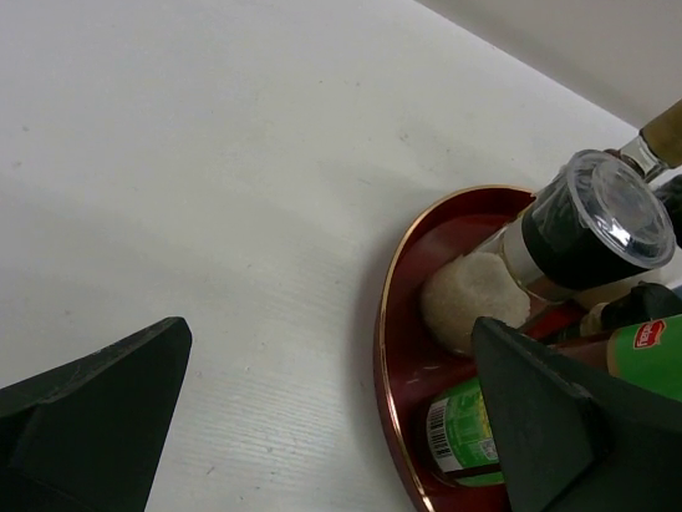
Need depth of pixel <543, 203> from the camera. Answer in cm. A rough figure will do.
~23 centimeters

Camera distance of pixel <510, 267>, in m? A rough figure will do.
~0.25 meters

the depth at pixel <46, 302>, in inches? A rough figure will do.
~9 inches

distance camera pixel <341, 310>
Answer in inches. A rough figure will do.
~11 inches

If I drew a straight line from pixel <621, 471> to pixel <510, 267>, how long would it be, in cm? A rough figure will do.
~19 centimeters

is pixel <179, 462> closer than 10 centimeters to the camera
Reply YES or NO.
NO

